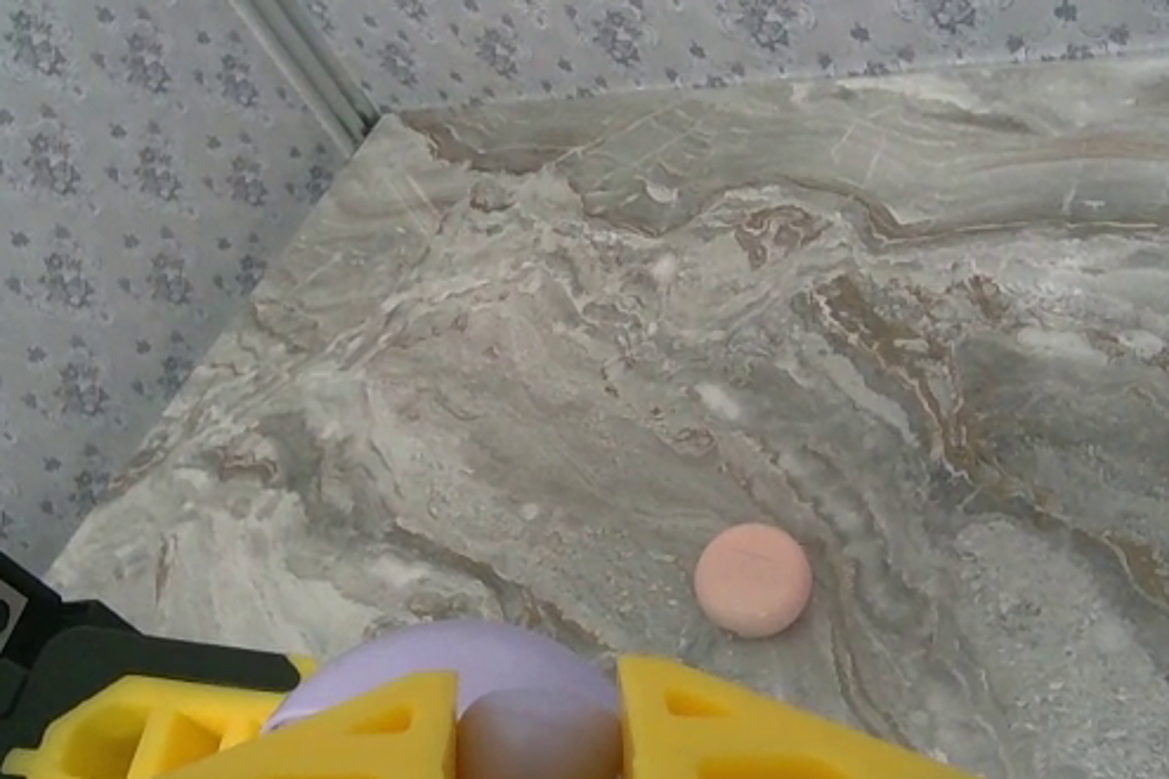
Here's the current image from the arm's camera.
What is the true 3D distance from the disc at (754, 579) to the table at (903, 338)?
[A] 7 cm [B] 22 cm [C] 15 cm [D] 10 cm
[C] 15 cm
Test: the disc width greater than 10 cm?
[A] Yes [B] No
[B] No
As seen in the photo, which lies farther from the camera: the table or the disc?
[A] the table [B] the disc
[A] the table
